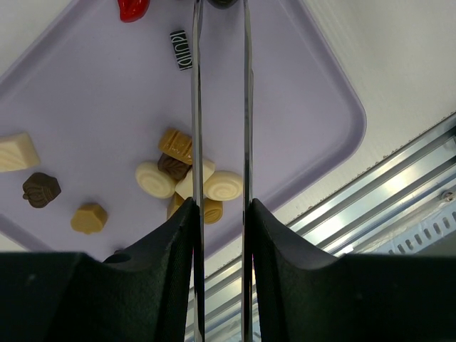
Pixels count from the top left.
Along the approach direction, how far is the chocolate at (41, 188) past the fingertips?
53 mm
What is the lateral distance, with direction, from the gripper tips to the chocolate at (41, 188)?
147 mm left
In the left-right direction, how far is the lilac tray at (95, 92) from the fingers?
97 mm left
What is the projected distance from the fingertips to the lilac tray at (95, 92) along the approach direction?
102 mm
